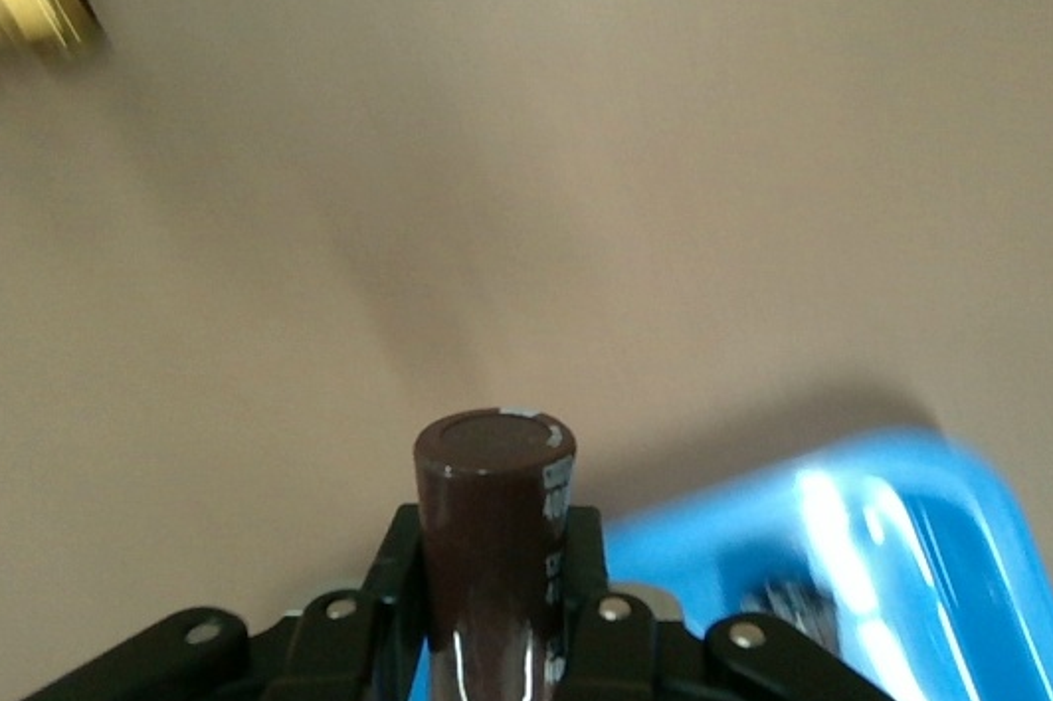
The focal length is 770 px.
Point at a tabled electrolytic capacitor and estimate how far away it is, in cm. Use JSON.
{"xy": [491, 468], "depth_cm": 12.5}
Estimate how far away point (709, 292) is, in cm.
26.3
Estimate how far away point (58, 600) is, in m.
0.29
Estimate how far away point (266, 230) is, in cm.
27.6
